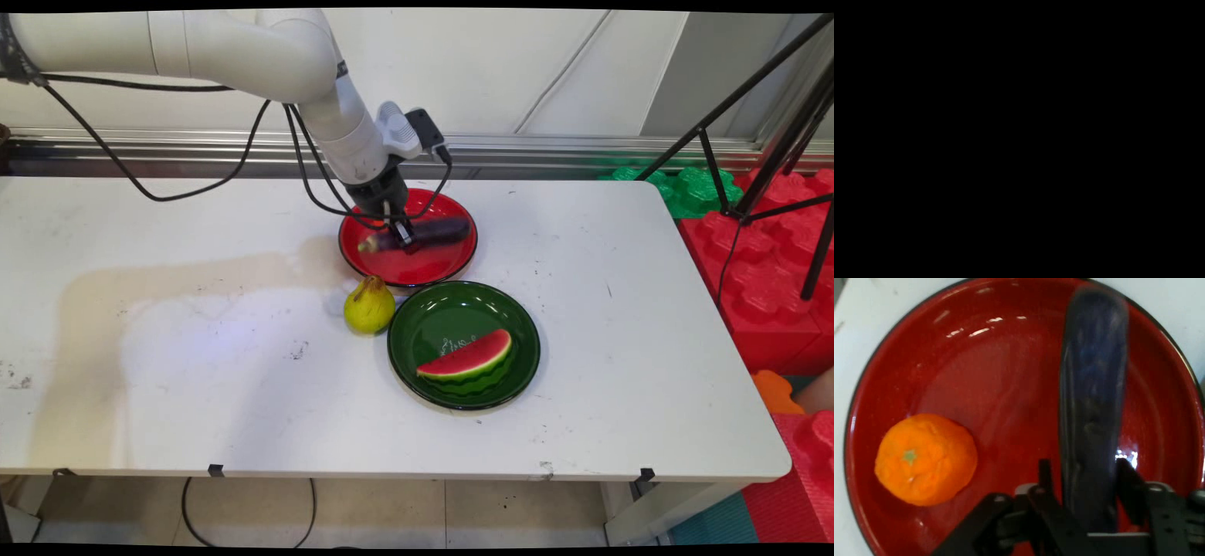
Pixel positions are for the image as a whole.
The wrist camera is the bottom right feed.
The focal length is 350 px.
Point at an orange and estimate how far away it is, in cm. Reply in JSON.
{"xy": [925, 458], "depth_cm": 21.6}
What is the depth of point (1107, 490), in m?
0.170
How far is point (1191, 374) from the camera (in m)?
0.228
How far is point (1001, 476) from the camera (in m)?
0.270
